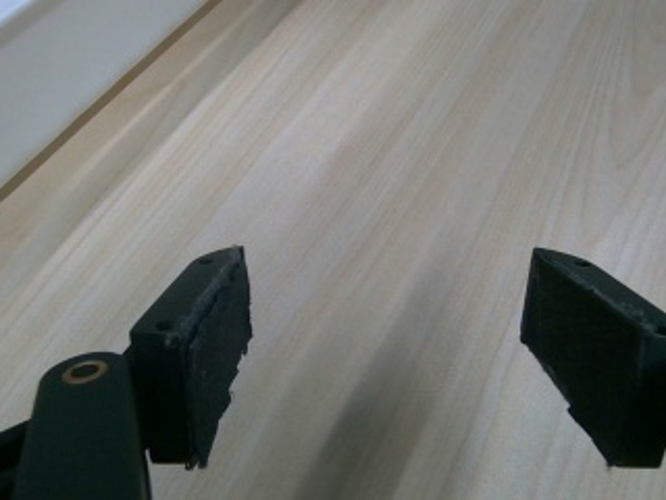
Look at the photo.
How far is the spot at (127, 232) from me, looking through this camera? Approx. 157 millimetres
what depth is the spot at (115, 361) at Approx. 67 millimetres
Check: the spot at (98, 53) nearer than 65 millimetres to camera? Nope
